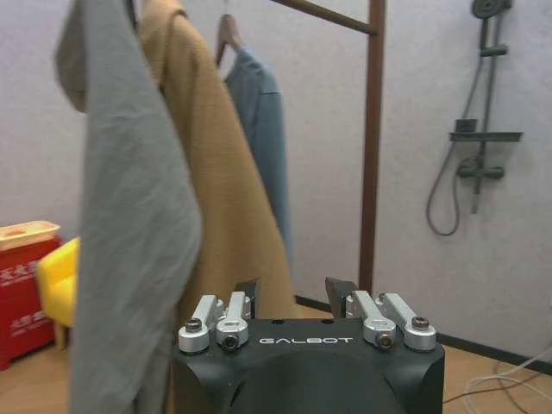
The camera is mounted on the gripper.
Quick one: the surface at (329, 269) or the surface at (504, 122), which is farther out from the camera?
the surface at (329, 269)
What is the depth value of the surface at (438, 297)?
about 180 cm
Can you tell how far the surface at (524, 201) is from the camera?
about 153 cm
